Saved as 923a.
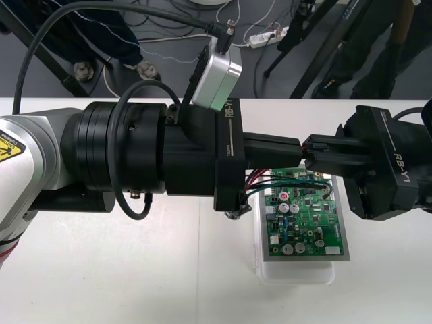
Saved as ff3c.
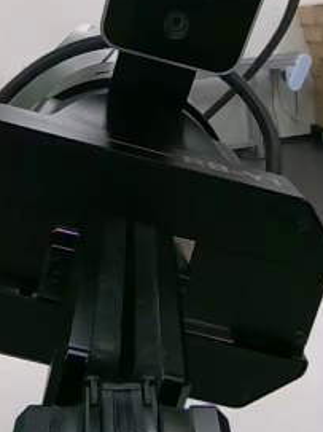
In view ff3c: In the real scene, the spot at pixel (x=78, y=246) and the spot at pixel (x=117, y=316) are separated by 47 millimetres, point to point.
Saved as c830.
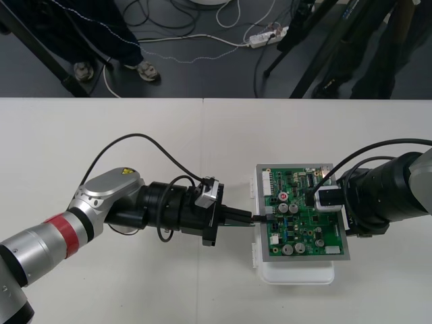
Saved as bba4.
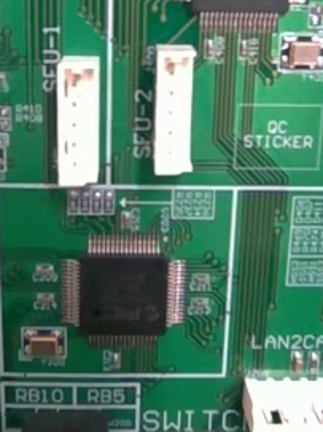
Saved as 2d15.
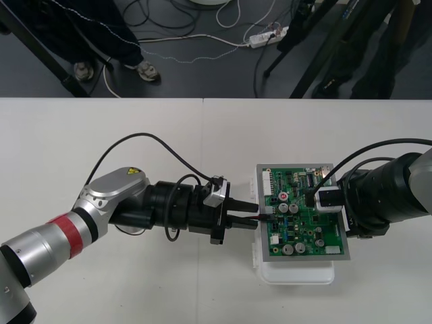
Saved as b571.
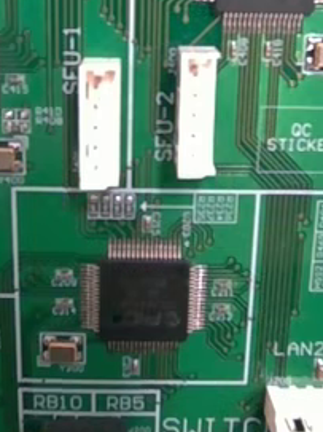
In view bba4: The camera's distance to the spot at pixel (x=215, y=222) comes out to 71 millimetres.
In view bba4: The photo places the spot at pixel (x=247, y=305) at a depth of 75 millimetres.
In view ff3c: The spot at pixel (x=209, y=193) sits 169 millimetres from the camera.
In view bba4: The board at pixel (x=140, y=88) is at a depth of 64 millimetres.
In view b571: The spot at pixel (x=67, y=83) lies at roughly 63 millimetres from the camera.
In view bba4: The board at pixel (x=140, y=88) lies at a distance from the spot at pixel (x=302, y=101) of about 17 millimetres.
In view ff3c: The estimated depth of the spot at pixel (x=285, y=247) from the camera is 176 millimetres.
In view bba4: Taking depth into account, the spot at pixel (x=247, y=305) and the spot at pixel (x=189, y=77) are 28 millimetres apart.
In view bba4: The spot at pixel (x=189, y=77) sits 62 millimetres from the camera.
